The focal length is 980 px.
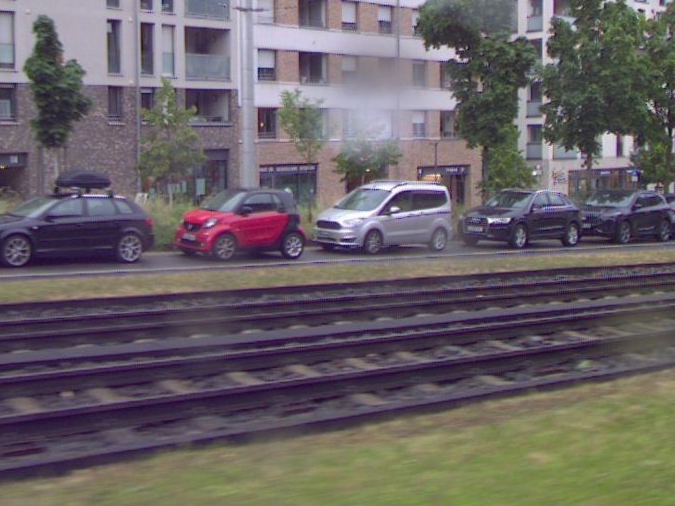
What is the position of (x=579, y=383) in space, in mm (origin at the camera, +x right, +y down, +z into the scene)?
(1656, 868, 7312)

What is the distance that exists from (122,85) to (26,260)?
25.8 metres

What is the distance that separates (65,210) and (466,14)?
16670 millimetres

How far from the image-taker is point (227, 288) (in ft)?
43.9

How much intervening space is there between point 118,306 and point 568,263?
961cm

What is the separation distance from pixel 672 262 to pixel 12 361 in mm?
14852

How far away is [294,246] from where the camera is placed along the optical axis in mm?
22824

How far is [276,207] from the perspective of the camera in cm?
2240

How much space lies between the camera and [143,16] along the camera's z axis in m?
44.2

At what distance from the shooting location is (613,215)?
106 feet

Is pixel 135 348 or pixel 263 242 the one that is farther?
pixel 263 242

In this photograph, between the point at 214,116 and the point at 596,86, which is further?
the point at 214,116

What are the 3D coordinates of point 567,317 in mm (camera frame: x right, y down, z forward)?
(2529, 679, 11660)

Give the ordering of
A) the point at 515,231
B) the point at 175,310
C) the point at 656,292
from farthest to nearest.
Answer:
the point at 515,231 > the point at 656,292 > the point at 175,310

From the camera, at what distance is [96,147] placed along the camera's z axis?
42.8 metres

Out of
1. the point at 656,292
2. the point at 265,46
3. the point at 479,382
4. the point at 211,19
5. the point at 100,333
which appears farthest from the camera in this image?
the point at 265,46

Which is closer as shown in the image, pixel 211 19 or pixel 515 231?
pixel 515 231

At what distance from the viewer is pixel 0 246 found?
18228mm

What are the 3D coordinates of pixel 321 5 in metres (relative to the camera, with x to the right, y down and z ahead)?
(-0.92, -12.91, 53.32)

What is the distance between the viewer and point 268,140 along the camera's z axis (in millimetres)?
50853

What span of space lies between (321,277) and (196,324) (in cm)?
445

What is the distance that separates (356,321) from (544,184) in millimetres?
62731

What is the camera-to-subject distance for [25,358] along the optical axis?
26.2 feet
